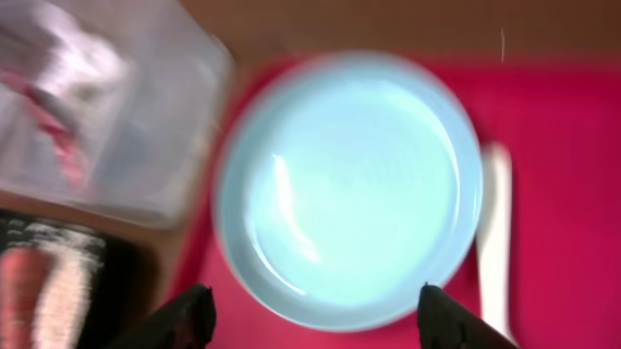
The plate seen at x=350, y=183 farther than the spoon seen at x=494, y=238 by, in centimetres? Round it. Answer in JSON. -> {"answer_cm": 5}
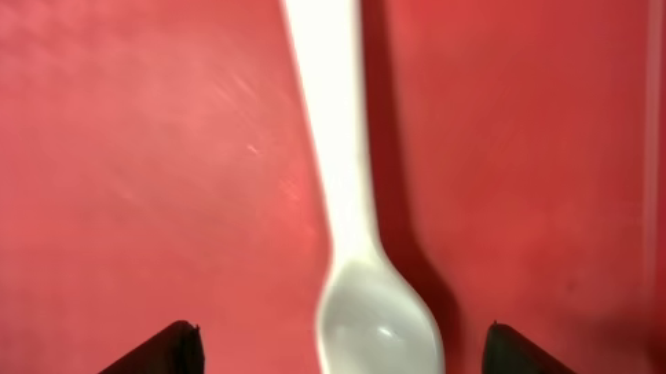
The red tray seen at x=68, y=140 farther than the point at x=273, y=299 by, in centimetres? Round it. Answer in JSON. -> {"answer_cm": 3}
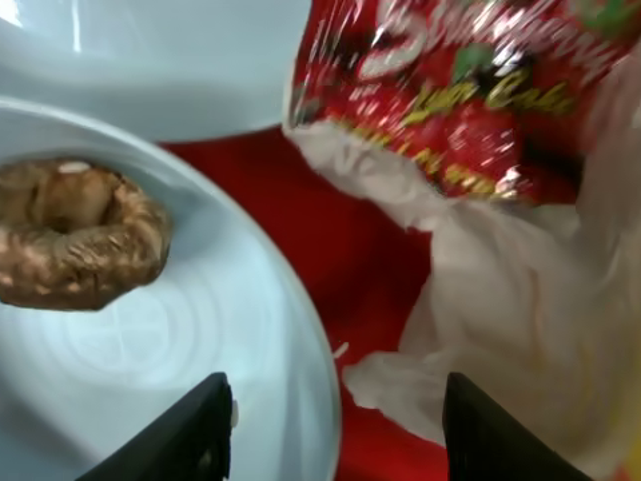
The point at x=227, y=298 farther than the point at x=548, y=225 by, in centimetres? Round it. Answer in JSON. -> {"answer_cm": 4}
